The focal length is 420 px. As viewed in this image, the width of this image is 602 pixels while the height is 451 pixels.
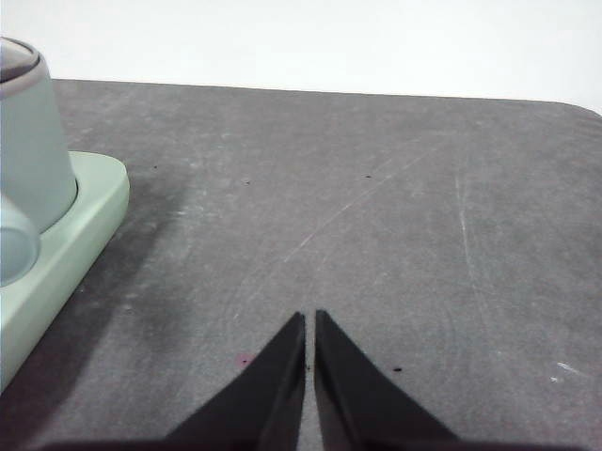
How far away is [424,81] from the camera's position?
2.199 feet

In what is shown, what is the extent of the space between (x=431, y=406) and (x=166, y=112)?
1.635 ft

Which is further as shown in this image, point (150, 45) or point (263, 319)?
point (150, 45)

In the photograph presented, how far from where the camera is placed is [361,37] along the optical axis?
639 mm

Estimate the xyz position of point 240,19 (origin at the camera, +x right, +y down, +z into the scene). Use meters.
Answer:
(-0.101, -0.305, 0.632)

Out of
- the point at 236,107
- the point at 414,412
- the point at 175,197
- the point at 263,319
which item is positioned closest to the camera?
the point at 414,412

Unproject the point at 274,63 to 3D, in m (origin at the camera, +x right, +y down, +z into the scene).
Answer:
(-0.054, -0.252, 0.664)

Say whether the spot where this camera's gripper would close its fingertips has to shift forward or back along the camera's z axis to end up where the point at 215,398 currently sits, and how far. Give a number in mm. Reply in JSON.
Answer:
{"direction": "back", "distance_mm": 46}

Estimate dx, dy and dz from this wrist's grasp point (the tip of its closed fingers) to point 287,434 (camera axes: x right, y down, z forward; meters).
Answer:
(-0.005, 0.015, -0.034)

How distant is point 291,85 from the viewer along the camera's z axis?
2.230 feet

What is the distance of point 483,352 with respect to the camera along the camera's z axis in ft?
0.86

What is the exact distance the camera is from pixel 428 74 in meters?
0.67

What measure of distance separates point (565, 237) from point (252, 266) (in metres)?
0.27

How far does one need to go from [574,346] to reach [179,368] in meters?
0.24

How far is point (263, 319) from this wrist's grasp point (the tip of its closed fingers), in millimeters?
160

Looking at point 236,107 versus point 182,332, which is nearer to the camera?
point 182,332

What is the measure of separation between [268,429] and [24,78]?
236 millimetres

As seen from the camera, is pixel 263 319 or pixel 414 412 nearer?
pixel 414 412

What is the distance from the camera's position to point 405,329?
276mm

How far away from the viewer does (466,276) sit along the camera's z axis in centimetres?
32.2

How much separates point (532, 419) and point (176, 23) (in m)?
0.66

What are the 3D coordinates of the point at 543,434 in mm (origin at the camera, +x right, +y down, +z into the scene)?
(122, 109, 220)

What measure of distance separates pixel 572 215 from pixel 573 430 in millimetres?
240

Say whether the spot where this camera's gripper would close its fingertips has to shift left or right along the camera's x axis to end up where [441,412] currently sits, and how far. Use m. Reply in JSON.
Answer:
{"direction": "right", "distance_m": 0.070}

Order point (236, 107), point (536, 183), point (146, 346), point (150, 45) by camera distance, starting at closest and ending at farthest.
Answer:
point (146, 346), point (536, 183), point (236, 107), point (150, 45)

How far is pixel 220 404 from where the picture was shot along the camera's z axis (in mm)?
76

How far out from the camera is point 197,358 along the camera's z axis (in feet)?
0.82
